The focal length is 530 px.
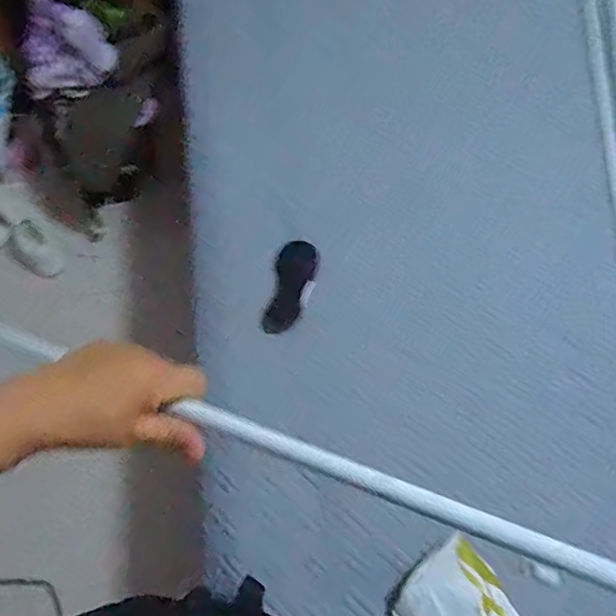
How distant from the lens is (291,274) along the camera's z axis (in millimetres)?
1037

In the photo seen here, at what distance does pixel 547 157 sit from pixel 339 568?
883mm

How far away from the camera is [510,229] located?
109.7 centimetres

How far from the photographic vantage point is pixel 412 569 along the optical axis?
2.602ft

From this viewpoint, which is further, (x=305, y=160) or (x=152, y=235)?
(x=152, y=235)

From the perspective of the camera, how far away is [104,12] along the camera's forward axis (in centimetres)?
138.7

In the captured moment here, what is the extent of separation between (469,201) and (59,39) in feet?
3.661

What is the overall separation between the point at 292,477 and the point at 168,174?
1128 mm

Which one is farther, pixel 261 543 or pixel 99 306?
pixel 99 306

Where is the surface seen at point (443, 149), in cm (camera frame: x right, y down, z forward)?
(29.5, -34.6, 119.2)

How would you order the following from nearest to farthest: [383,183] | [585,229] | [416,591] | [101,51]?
[416,591]
[585,229]
[383,183]
[101,51]

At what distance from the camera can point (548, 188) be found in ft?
3.605

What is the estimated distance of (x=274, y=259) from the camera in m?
1.046

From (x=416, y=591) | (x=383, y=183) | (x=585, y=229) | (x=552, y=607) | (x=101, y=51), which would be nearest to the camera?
(x=416, y=591)

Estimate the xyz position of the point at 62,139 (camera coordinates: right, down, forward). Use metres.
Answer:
(-0.719, -0.491, 1.541)

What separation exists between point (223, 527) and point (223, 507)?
3.0 centimetres

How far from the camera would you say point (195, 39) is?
50.34 inches

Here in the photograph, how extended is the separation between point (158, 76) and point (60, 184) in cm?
45.2

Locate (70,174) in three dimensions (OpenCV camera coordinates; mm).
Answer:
(-729, -405, 1613)

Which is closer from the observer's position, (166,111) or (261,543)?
(261,543)

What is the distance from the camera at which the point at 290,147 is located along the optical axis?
45.93 inches

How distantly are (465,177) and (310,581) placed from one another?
85.2 centimetres

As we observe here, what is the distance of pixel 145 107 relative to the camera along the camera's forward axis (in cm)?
153.9
